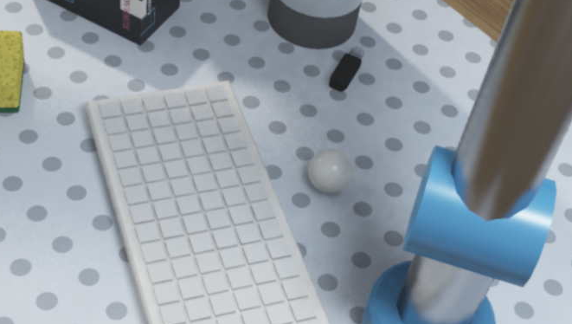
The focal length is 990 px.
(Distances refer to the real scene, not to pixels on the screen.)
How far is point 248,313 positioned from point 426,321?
0.129 m

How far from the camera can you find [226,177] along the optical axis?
31.71 inches

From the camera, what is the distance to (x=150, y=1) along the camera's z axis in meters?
0.890

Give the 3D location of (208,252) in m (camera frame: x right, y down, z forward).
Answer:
(-0.060, 0.070, 0.758)

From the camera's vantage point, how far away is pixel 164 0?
91.9 centimetres

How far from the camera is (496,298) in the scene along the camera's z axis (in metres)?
0.784

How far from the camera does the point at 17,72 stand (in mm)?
825

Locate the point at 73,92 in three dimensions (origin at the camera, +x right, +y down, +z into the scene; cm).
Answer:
(-18.8, -6.2, 86.7)

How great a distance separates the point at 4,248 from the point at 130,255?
0.098 m

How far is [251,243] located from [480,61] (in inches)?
13.14

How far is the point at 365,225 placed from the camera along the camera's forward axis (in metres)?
0.814

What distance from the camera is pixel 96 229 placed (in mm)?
775

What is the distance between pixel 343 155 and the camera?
81.4 centimetres

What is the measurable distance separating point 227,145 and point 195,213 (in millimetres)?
78
